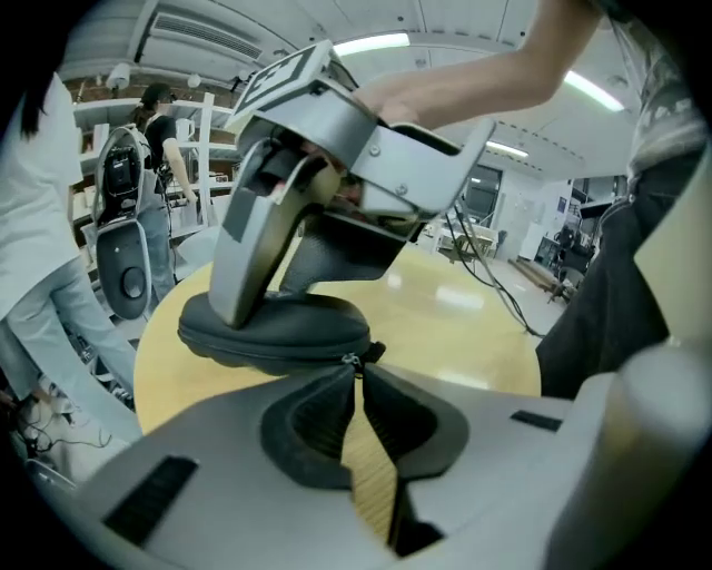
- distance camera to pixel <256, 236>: 92mm.
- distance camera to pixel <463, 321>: 201mm.
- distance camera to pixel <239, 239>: 94mm.
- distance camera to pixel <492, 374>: 127mm.
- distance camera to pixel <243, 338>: 105mm.
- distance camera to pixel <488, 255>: 3559mm.
